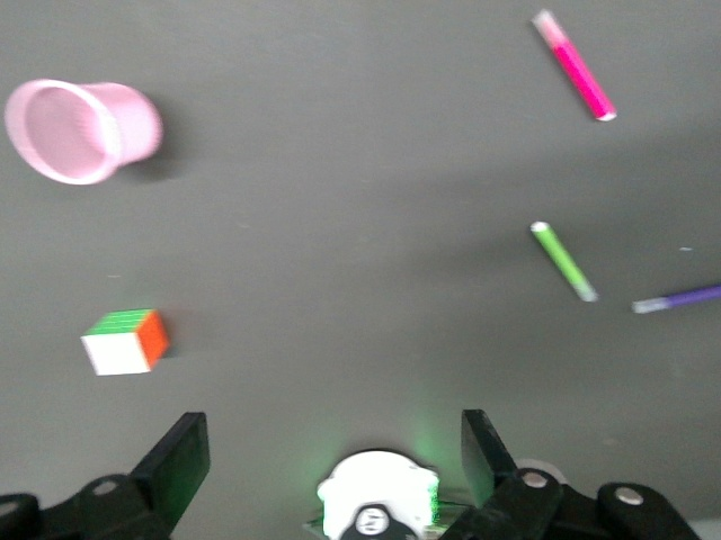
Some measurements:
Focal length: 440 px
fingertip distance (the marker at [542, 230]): 43.2 centimetres.
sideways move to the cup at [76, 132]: 28.5 centimetres left.
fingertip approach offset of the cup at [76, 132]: 29.5 centimetres.
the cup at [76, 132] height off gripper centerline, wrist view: 18.3 centimetres up.
